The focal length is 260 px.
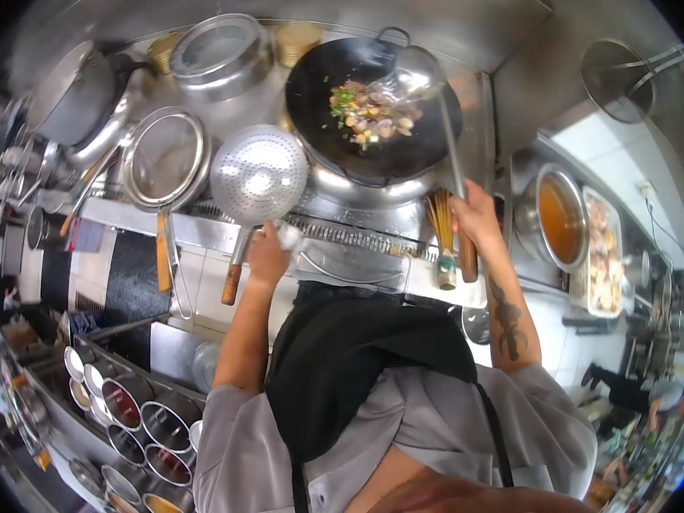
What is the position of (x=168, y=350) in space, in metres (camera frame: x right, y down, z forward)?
(-0.909, 0.490, 1.091)

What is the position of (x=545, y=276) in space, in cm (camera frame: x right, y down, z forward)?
(65.3, 6.1, 65.3)

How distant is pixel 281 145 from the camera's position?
0.635 metres

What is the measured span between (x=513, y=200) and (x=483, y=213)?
41.7 cm

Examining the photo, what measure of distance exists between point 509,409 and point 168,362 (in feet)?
4.760

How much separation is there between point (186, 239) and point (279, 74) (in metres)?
0.618

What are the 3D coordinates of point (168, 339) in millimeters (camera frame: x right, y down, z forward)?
(-903, 428, 1103)

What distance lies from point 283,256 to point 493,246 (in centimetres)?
43.3

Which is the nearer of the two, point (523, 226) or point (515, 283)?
point (515, 283)

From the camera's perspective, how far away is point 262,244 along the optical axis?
0.569 meters

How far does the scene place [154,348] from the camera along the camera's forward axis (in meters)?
1.096

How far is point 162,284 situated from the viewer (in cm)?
49.1

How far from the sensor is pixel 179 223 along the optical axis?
619 millimetres

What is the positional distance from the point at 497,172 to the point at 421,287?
474mm

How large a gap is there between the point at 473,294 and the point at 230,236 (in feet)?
2.237

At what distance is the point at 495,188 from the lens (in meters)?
0.723

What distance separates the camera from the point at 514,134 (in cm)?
63.4

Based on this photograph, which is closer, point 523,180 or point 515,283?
point 515,283

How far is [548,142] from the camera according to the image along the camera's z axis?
0.514 m

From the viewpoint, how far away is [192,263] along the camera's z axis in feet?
4.477
